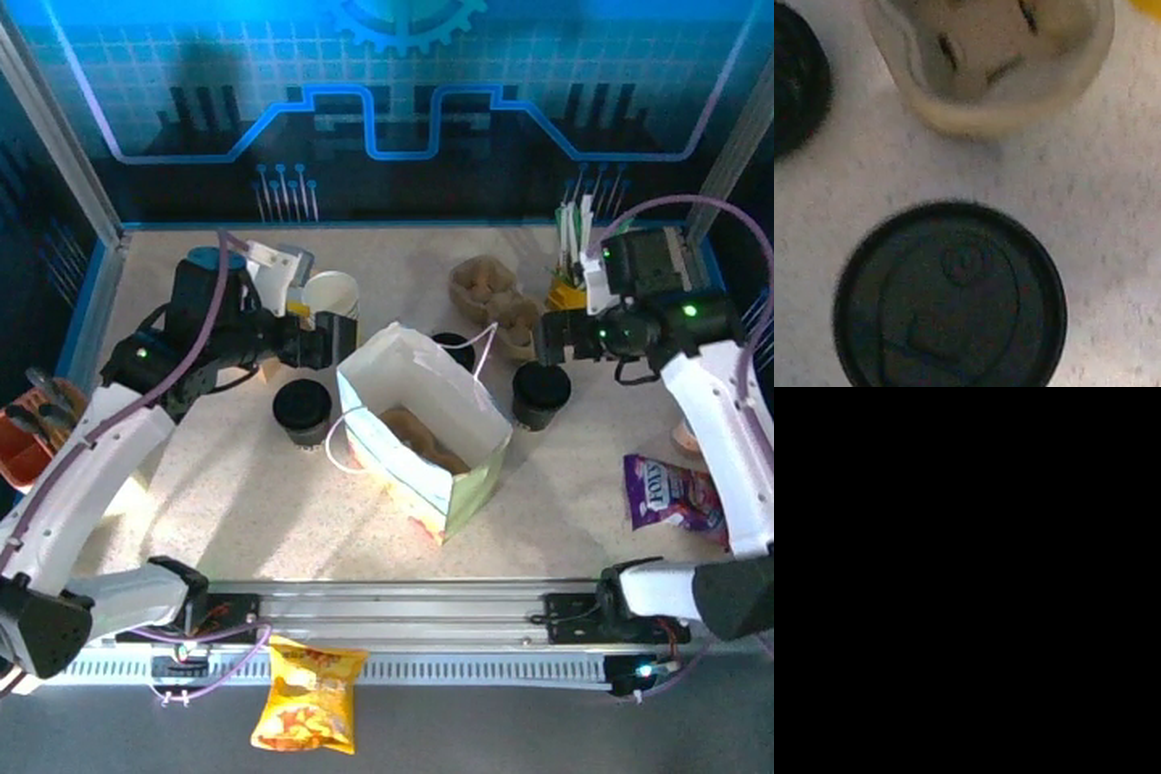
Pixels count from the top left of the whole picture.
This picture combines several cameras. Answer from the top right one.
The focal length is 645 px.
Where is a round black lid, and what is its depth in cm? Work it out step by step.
Location: (950, 315)
Opposite edges: (833, 319), (1066, 319)
Apparent size = 1066 - 833 = 233 px
True size ≈ 8.6 cm
Distance from the camera = focal length * true size / apparent size = 645 * 8.6 / 233 = 23.8 cm
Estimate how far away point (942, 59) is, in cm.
31.5
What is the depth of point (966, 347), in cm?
22.8
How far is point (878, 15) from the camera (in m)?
0.290
